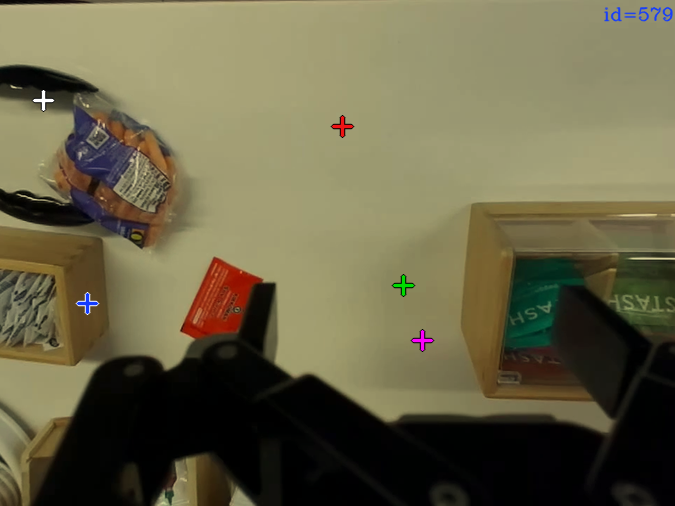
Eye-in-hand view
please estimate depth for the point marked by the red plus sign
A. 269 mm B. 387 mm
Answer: B
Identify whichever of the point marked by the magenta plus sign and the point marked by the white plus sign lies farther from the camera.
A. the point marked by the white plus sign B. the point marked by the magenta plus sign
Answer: B
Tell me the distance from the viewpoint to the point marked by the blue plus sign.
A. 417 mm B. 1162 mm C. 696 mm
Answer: A
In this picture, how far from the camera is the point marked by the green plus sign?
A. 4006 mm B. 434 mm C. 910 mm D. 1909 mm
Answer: B
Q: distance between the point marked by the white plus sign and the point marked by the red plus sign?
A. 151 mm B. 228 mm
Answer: B
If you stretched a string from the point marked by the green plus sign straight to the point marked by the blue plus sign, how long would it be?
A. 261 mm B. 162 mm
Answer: A
